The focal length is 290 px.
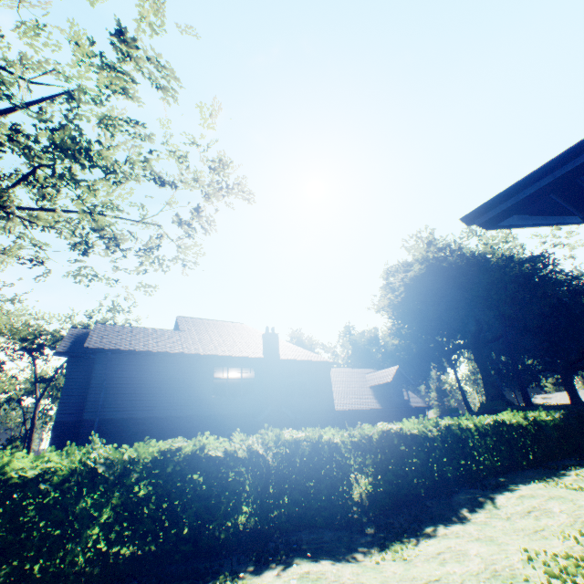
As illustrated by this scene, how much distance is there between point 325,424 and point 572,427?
47.0ft

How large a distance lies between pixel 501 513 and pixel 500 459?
19.8 ft

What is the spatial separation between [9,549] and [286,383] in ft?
75.4

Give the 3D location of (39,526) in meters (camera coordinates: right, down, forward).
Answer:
(-4.80, 4.45, 5.55)

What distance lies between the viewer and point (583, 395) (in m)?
54.8

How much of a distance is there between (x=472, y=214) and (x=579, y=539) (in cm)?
806

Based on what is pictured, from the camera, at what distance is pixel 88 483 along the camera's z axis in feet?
20.1

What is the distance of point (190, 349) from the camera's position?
1798 centimetres

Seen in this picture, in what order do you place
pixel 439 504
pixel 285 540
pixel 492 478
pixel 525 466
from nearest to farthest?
pixel 285 540 → pixel 439 504 → pixel 492 478 → pixel 525 466

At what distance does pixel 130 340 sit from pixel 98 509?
1245cm

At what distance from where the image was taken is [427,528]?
7.60 m

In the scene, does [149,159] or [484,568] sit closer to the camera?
[484,568]

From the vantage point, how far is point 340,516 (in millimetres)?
8875

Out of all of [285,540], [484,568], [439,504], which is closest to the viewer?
[484,568]

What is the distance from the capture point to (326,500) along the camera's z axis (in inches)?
321

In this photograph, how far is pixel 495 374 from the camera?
185 feet

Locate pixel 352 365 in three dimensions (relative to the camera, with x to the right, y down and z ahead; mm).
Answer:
(14625, 17704, 70375)

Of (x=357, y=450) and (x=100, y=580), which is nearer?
(x=100, y=580)

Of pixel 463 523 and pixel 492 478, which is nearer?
pixel 463 523

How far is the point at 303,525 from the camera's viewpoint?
790cm

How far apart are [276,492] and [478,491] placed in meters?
7.31

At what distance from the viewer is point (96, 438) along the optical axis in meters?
6.72

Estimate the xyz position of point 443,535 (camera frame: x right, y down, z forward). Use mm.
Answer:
(3719, 5953, 7148)
